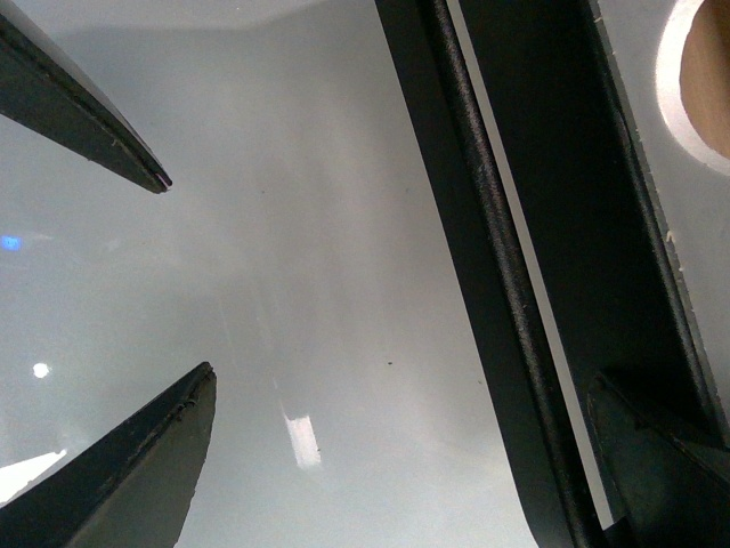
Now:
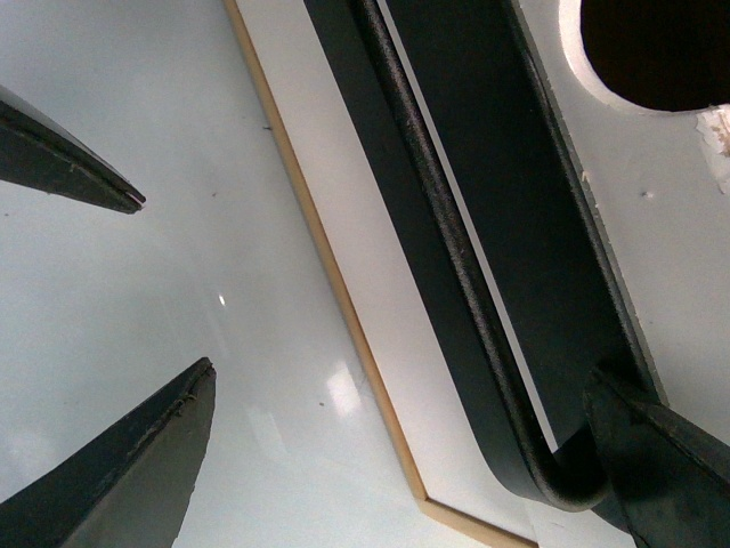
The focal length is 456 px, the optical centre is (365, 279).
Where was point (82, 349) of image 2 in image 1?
[331, 309]
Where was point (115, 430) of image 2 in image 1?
on the gripper
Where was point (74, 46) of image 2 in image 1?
[339, 70]
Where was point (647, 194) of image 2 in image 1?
out of view
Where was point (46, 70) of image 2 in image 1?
[320, 87]
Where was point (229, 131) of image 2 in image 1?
hidden
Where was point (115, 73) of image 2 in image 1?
[364, 92]
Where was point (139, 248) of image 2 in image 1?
[373, 233]
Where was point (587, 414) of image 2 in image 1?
on the gripper
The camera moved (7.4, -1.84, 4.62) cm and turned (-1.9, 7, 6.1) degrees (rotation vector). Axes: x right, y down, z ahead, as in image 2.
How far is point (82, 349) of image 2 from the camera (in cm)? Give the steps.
In image 1: (331, 309)
Lens distortion: small
Corrected for the turn = (331, 309) rotated by (1.9, -7, -6.1) degrees = (277, 301)
Shift in x = 277 - 82 = 195 px
Pixels from centre = 277 - 365 = -88 px
Depth = (focal length · move right - pixels from centre · move ahead) / shift = (456 · 7.4 - (-88) · 4.62) / 195 = (3374.4 - (-406.56)) / 195 = 3780.96 / 195 = 19.4 cm
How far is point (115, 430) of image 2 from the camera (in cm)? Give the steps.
In image 1: it moves with the camera, so can't triangulate
Estimated depth ≈ 7.4 cm
